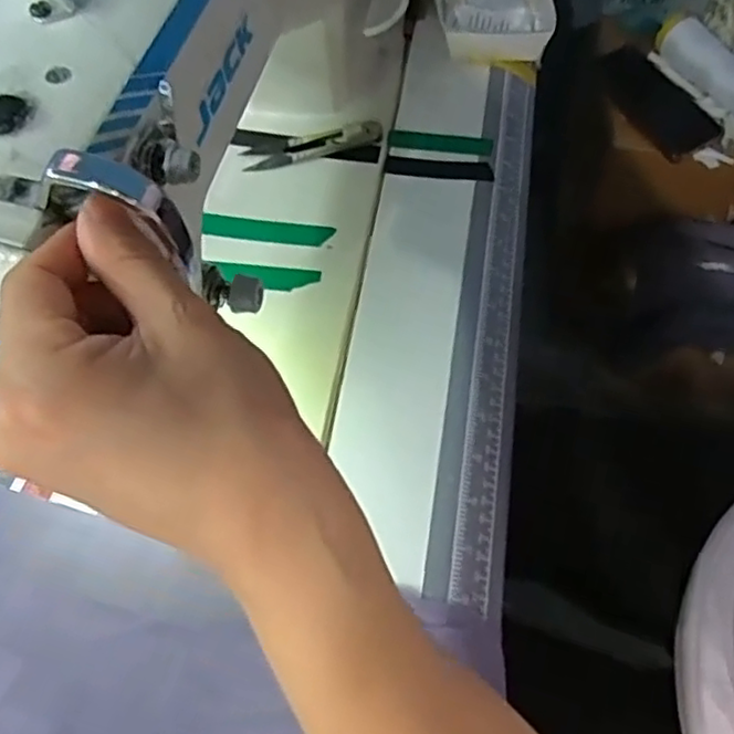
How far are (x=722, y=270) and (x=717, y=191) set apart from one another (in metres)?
0.089

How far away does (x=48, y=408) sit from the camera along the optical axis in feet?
0.613

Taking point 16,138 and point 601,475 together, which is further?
point 601,475

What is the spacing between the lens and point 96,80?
0.827ft

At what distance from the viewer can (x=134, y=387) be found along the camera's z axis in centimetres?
19.4

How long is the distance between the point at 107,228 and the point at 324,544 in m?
0.114

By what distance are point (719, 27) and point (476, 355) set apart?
597 mm

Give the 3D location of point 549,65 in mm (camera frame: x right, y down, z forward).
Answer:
(215, -355, 780)

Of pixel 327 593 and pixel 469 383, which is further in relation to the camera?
pixel 469 383

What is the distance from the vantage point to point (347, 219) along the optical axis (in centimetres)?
48.5

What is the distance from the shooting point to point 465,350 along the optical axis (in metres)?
0.434

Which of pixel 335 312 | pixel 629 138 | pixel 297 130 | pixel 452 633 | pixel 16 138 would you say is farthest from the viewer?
pixel 629 138

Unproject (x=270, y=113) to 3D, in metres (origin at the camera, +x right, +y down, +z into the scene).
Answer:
(-0.073, -0.195, 0.533)

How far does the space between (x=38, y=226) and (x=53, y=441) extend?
7.8 centimetres

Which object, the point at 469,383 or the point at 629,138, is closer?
the point at 469,383

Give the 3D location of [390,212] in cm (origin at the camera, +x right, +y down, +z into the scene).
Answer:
(1.7, -10.9, 48.7)

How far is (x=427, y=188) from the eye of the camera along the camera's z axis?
49.5 cm

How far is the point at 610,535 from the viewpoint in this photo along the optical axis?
64.5 cm

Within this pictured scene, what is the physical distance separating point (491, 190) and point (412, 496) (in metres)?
0.227

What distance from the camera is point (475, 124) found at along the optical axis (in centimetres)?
51.2

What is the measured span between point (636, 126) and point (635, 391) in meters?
0.299

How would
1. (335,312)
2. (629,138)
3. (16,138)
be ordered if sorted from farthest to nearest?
(629,138)
(335,312)
(16,138)

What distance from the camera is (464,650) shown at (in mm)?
373
